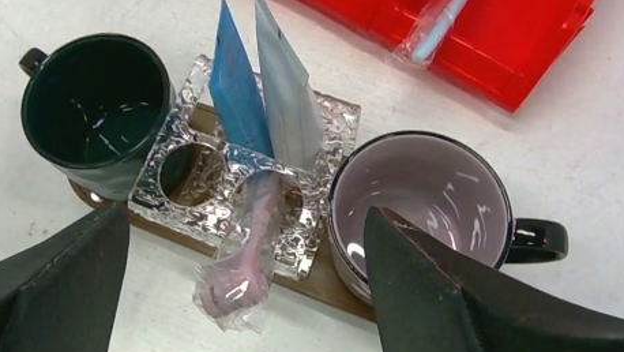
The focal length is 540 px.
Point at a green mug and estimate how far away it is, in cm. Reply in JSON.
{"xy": [98, 113], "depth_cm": 38.4}
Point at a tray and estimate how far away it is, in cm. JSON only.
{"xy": [329, 285], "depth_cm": 34.0}
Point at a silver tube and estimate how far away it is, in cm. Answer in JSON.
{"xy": [285, 90], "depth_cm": 22.7}
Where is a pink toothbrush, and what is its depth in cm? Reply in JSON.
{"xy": [235, 281], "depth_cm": 18.5}
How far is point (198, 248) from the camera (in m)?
0.37
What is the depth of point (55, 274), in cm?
9.4
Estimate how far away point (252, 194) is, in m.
0.28
